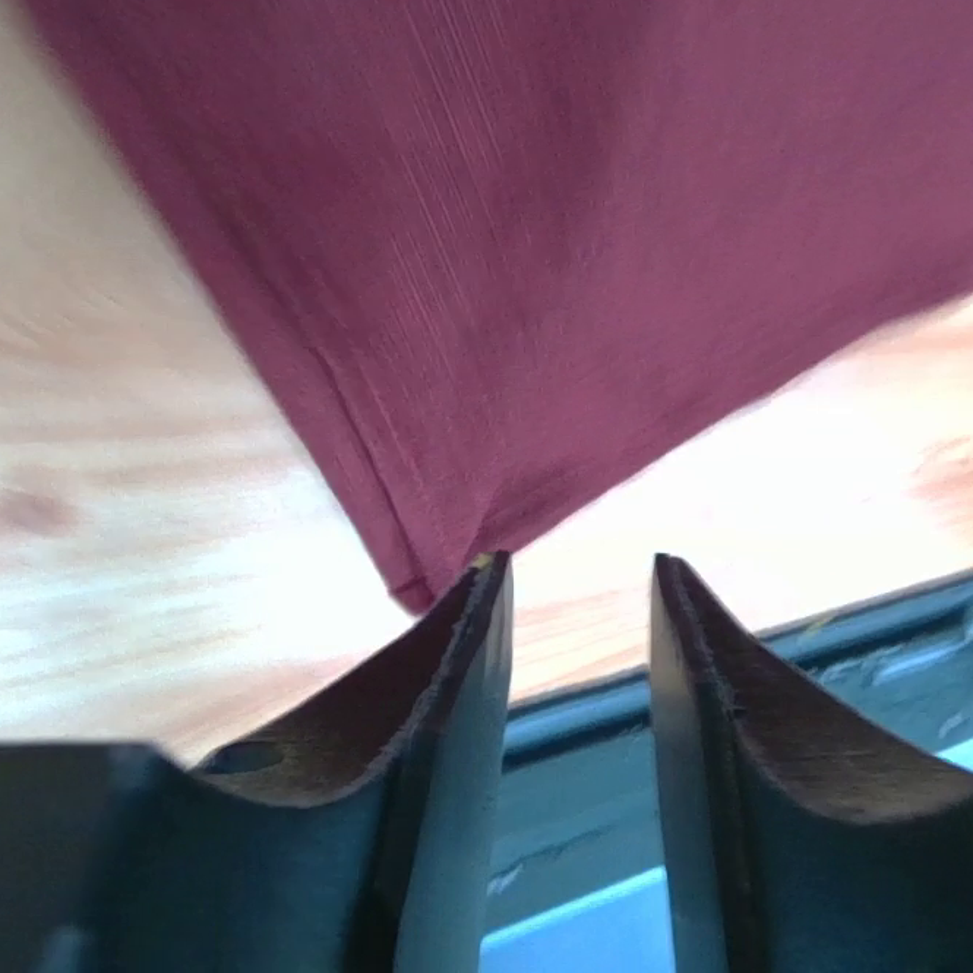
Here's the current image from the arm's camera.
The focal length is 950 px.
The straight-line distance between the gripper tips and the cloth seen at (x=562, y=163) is 10 centimeters.
